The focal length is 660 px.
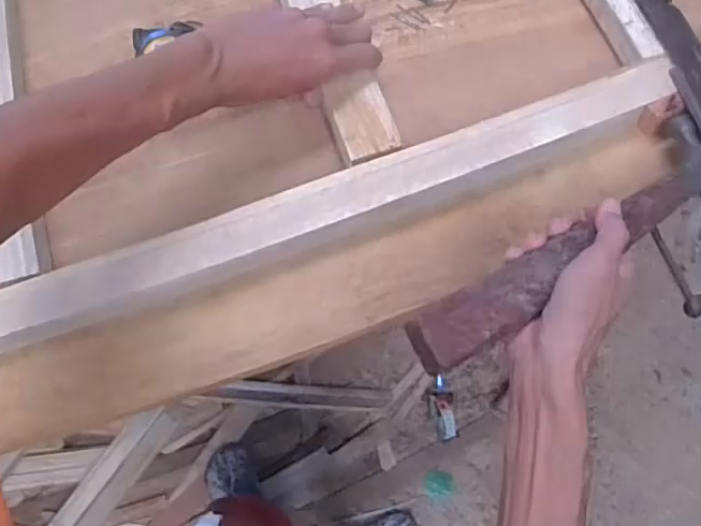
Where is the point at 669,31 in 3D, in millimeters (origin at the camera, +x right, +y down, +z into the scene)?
(300, -204, 532)

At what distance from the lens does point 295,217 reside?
0.481 m

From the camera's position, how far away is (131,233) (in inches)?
20.40

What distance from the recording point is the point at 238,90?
1.449 ft

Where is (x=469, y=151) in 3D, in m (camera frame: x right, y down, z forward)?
(0.093, -0.085, 0.503)

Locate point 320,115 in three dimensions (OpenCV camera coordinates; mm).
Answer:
(-25, -124, 548)

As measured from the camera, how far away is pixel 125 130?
0.359 m

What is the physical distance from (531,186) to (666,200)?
11.9cm

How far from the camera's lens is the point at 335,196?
1.600ft

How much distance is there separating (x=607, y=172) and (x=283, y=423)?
1.120 metres

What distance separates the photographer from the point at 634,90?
1.751ft

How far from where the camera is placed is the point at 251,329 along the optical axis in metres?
0.506

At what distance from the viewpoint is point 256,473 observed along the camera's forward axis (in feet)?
4.852

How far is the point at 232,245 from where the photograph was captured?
1.559 ft
